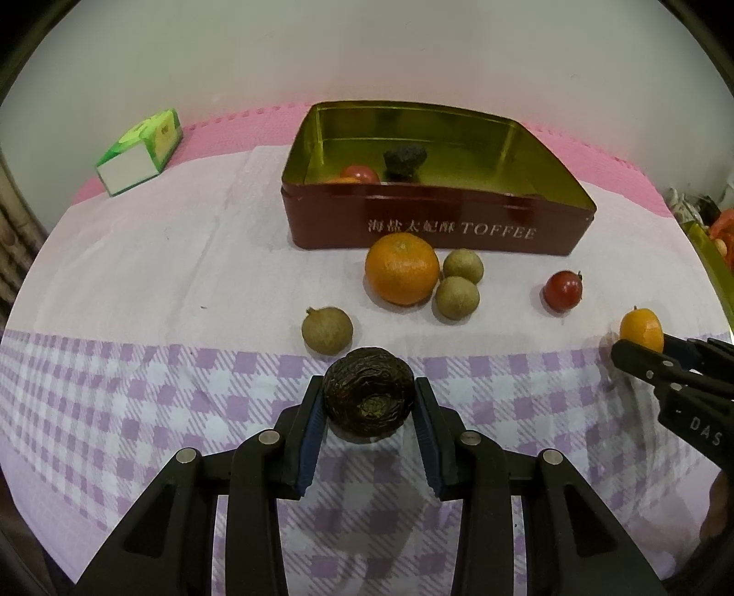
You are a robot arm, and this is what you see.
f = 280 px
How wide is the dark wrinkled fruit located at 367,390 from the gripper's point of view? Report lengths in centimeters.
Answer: 3.6
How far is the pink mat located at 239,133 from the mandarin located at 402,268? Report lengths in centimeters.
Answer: 33.6
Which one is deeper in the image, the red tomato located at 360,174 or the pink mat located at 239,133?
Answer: pink mat
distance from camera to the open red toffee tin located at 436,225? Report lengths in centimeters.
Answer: 17.3
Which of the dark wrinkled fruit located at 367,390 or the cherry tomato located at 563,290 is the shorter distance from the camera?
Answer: dark wrinkled fruit
